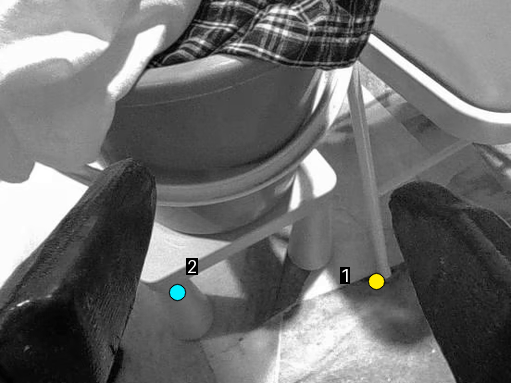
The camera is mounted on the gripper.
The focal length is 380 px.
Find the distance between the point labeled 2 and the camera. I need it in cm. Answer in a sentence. Looking through the camera, the point labeled 2 is about 54.7 centimetres away.
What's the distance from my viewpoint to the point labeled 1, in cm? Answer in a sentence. The distance from the camera to the point labeled 1 is 73.1 centimetres.
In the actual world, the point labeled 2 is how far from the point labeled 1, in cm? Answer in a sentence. From the point labeled 2 to the point labeled 1 it is 39.6 centimetres.
